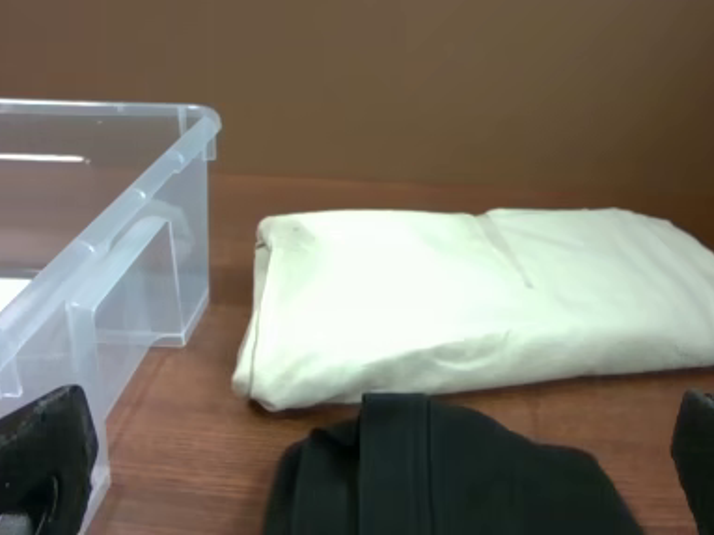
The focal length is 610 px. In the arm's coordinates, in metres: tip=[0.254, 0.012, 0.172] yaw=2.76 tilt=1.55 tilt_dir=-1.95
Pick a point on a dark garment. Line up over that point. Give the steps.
Dark garment: at (414, 470)
Spot straight below the gripper: below the picture
Offset right in the picture ≈ 0.010 m
Offset up in the picture ≈ 0.106 m
Picture right, in the arm's axes = (cos(yaw), sin(yaw)) = (cos(2.76), sin(2.76)) = (-0.928, 0.372)
Picture up, in the arm's axes = (-sin(yaw), cos(yaw)) = (-0.372, -0.928)
Move = offset right × picture right + offset up × picture up = 0.010 × (-0.928, 0.372) + 0.106 × (-0.372, -0.928) = (-0.049, -0.095) m
New position = tip + move = (0.254, 0.012) + (-0.049, -0.095) = (0.205, -0.083) m
Length of the move = √((-0.049)² + (-0.095)²) = 0.107 m
Lined up already (within 0.02 m)? 0.107 ≥ 0.02, so no
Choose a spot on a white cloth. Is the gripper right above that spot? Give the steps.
White cloth: at (418, 302)
Spot straight below the gripper: below the picture
Offset right in the picture ≈ 0.014 m
Offset up in the picture ≈ 0.236 m
Picture right, in the arm's axes = (cos(yaw), sin(yaw)) = (cos(2.76), sin(2.76)) = (-0.928, 0.372)
Picture up, in the arm's axes = (-sin(yaw), cos(yaw)) = (-0.372, -0.928)
Move = offset right × picture right + offset up × picture up = 0.014 × (-0.928, 0.372) + 0.236 × (-0.372, -0.928) = (-0.101, -0.214) m
New position = tip + move = (0.254, 0.012) + (-0.101, -0.214) = (0.153, -0.202) m
Length of the move = √((-0.101)² + (-0.214)²) = 0.237 m
Lined up (within 0.02 m)? 0.237 ≥ 0.02, so no
